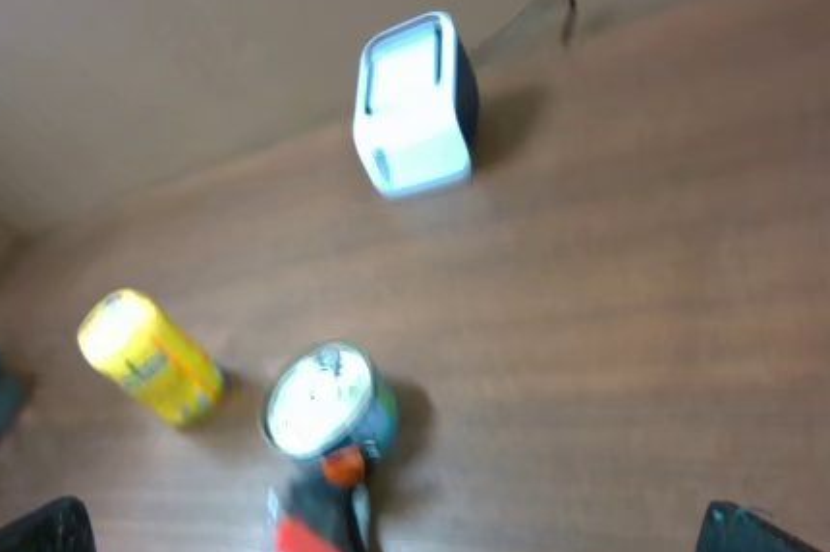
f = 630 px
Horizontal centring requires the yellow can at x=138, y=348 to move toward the right.
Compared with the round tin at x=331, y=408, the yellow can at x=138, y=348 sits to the left in the photo.
